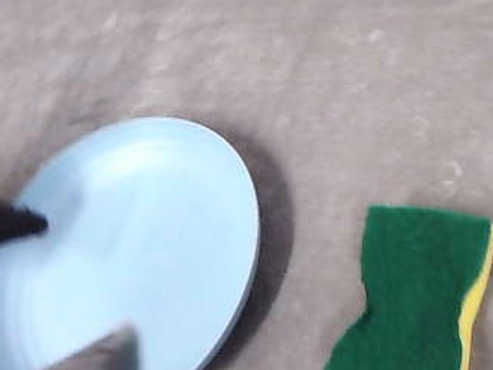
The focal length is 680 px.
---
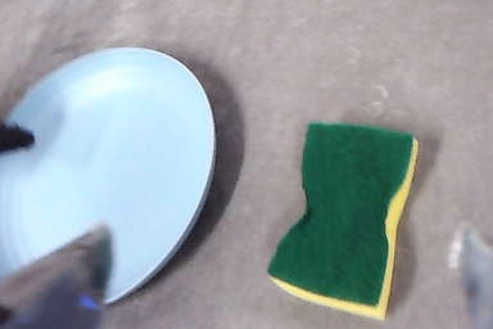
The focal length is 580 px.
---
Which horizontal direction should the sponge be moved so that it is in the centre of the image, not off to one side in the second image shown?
Left.
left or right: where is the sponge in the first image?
Right.
